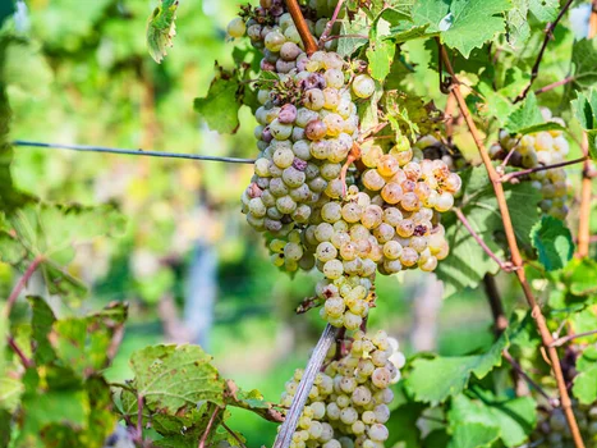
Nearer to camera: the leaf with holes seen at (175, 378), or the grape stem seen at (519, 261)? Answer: The leaf with holes
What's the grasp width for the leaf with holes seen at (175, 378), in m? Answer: 0.058 metres
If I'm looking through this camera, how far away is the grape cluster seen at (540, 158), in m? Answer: 0.883 metres
